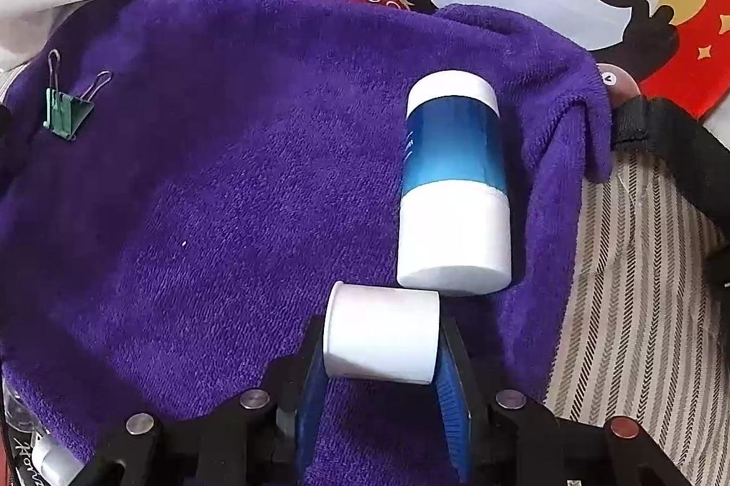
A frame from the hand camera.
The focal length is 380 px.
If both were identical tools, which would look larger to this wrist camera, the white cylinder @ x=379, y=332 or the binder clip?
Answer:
the white cylinder
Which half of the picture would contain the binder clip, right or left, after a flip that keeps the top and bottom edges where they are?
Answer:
right
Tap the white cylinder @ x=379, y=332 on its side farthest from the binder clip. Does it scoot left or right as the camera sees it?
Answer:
left
